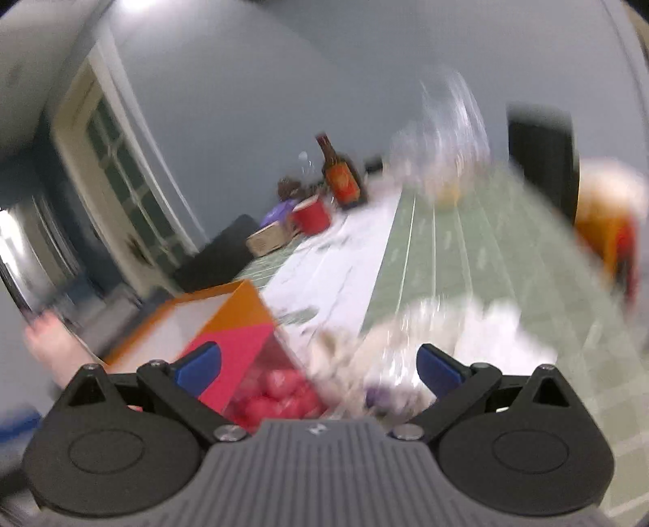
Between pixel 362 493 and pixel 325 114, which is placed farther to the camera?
pixel 325 114

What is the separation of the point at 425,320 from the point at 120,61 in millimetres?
1718

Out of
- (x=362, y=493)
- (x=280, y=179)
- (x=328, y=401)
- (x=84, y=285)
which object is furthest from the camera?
(x=84, y=285)

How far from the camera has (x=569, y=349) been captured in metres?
0.192

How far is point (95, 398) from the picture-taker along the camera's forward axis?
70 millimetres

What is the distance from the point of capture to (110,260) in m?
1.754

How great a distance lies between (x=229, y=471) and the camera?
0.138ft

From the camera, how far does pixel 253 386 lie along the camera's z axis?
0.741ft

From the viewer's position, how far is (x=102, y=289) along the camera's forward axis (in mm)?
2002

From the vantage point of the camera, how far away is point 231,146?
108.9 centimetres

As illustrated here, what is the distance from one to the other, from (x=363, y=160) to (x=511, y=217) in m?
0.645

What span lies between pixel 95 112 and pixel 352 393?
2129mm

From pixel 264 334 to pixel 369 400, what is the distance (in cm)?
10.4

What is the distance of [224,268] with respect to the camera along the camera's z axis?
908 millimetres

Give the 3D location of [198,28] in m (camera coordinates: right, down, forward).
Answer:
(-0.489, -0.978, 0.844)

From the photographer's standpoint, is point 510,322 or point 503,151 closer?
point 510,322

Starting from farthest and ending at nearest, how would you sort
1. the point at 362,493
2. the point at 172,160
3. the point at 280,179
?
the point at 172,160 → the point at 280,179 → the point at 362,493

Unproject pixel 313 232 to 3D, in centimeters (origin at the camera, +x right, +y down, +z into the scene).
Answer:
(-1.9, -11.4, 84.9)

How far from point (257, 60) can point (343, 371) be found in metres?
1.075

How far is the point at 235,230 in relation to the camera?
3.358 ft

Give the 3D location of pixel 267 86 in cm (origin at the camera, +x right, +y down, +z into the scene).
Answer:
(-19.0, -66.5, 92.7)

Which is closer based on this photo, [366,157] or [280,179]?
[366,157]

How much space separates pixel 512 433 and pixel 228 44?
1269 mm
